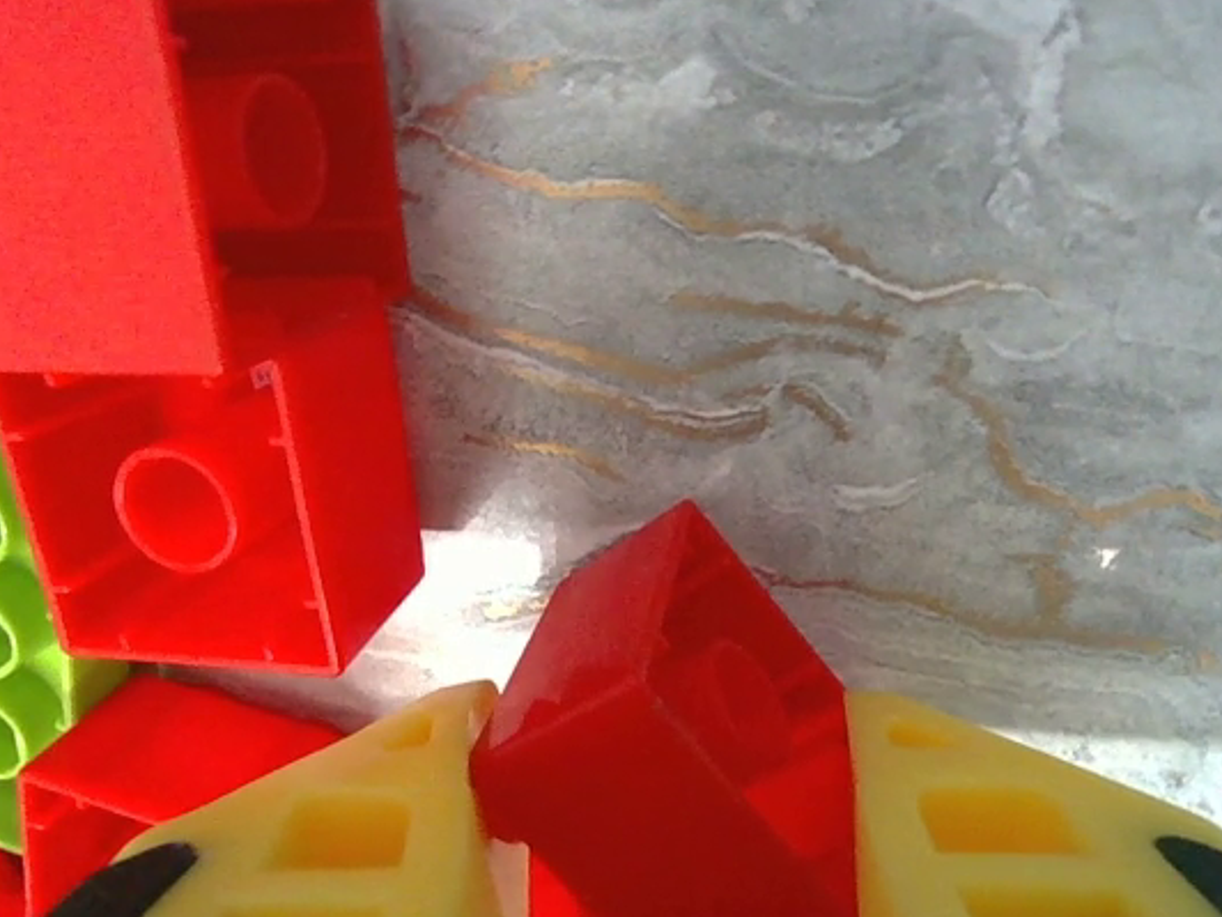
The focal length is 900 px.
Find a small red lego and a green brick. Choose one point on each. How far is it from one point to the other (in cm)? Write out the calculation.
Small red lego: pixel (662, 748), depth ≈ 7.0 cm
Green brick: pixel (8, 690), depth ≈ 11.4 cm
Offset across the image ≈ 8.4 cm
Depth offset = 11.4 − 7.0 = 4.4 cm
Distance = √(offset across the image² + depth offset²) = √(8.4² + 4.4²) = 9.5 cm
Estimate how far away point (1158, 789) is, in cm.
9.9
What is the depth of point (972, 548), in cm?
9.4
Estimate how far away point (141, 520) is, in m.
0.085
